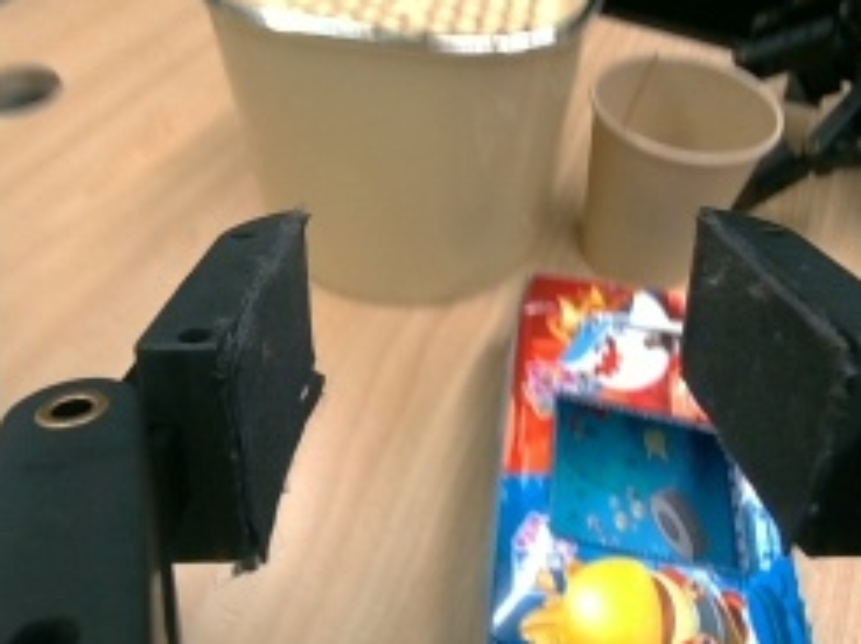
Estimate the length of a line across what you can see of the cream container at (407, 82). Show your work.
Real span ≈ 12.1 cm
Opposite edges: (232, 87), (572, 87)
Apparent span = 572 − 232 = 340 px
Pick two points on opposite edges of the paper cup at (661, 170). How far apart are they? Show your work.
Real span ≈ 6.1 cm
Opposite edges: (588, 163), (745, 180)
Apparent span = √((745 − 588)² + (180 − 163)²) = 158 px
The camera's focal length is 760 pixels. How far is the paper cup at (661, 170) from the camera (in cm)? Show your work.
Depth = focal length × real span ÷ apparent span = 760 × 6.1 ÷ 158 = 29.3 cm
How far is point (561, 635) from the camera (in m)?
0.20
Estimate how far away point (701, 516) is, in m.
0.27
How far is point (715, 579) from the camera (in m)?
0.22
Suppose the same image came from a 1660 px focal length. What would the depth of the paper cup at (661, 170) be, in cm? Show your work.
Depth = focal length × real span ÷ apparent span = 1660 × 6.1 ÷ 158 = 64.1 cm
